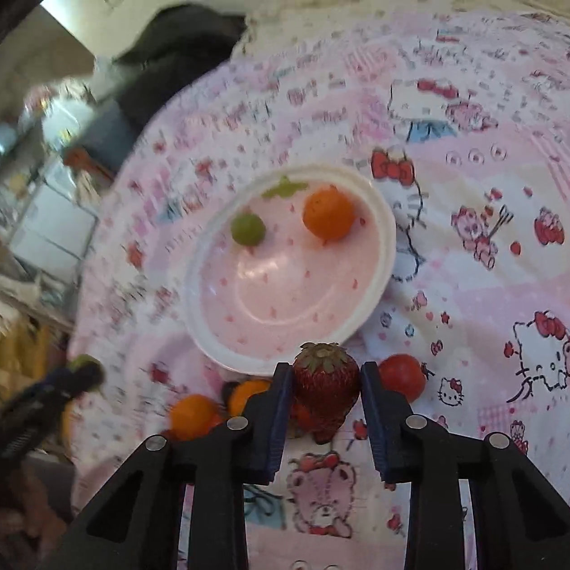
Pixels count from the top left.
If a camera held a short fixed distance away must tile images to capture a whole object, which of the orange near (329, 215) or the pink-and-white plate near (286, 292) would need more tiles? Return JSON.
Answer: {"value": "the pink-and-white plate"}
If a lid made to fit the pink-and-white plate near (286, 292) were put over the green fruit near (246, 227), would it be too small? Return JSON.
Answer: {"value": "no"}
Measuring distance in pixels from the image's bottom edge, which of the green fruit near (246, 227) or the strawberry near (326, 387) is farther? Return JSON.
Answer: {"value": "the green fruit"}
